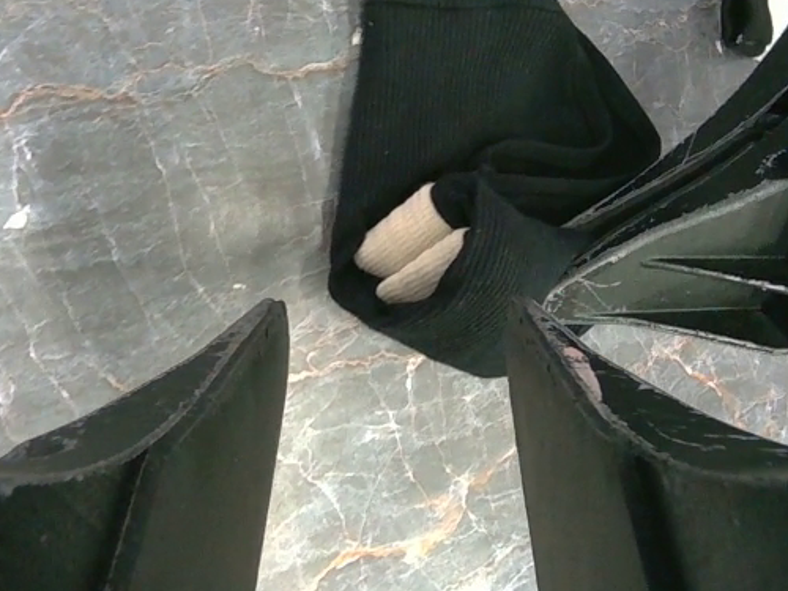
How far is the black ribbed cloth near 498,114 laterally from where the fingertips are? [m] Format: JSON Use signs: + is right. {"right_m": 0.033}
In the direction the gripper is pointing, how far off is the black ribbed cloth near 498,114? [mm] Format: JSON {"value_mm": 88}
